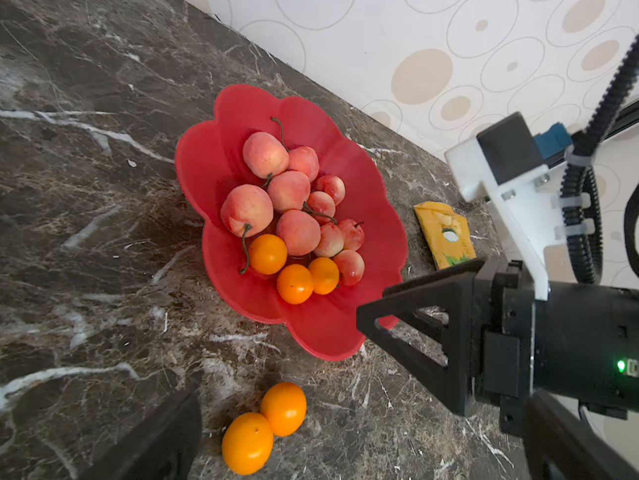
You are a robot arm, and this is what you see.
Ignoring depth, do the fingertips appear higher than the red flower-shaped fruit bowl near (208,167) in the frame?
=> No
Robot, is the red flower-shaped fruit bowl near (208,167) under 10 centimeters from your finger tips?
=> No
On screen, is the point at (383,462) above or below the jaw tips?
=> Below
